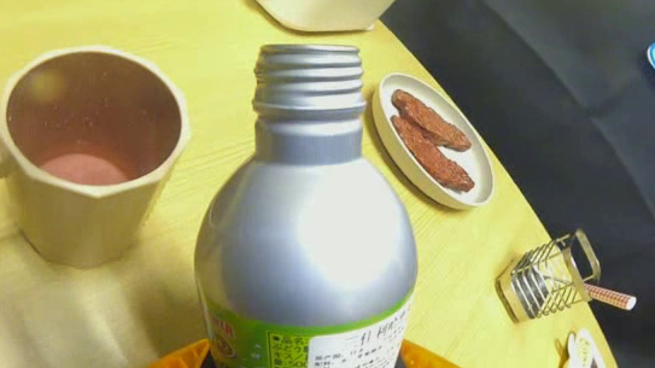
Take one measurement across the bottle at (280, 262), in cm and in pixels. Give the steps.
Actual size ≈ 5.6 cm
Edge pixels: (194, 262), (416, 262)
Apparent size = 416 - 194 = 222 px
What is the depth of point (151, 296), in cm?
22.0
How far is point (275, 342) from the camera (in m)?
0.089
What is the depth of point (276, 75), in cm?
8.7
